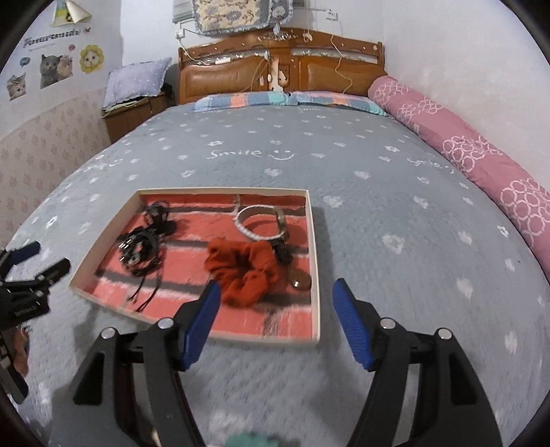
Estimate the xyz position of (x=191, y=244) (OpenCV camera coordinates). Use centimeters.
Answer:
(-12.1, 2.7, 28.9)

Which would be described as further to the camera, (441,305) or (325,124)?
(325,124)

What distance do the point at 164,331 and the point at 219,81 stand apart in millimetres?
1815

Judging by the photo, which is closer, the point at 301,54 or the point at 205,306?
the point at 205,306

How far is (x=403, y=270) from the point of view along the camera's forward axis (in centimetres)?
24.7

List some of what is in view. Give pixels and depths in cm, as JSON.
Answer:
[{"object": "watch", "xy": [261, 224], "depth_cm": 32.2}, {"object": "scrunchie", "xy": [244, 272], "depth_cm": 22.7}, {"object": "bed", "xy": [395, 193], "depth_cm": 39.3}, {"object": "tray", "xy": [310, 241], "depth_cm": 27.0}]

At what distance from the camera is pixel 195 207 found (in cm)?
35.7

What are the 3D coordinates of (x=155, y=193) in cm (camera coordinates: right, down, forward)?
(-22.9, -6.2, 35.5)

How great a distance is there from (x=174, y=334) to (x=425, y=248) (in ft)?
1.127

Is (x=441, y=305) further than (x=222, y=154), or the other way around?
(x=222, y=154)

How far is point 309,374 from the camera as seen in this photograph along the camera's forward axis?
163mm

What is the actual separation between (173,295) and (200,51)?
1993mm

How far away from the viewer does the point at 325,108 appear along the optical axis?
3.614ft

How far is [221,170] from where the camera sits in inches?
18.53

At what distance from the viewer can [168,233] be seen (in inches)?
11.88

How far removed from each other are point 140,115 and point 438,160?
1.981m

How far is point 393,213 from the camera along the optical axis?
0.341 metres

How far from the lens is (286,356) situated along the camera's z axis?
0.179 m
